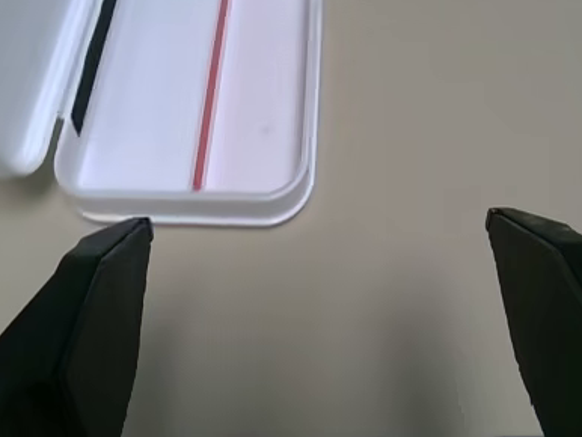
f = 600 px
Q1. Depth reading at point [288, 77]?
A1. 217 mm

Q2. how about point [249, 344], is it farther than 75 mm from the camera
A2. Yes

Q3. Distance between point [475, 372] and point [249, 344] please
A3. 64 mm

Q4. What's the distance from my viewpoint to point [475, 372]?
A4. 167 mm

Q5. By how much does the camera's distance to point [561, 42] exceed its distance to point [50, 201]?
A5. 31 mm

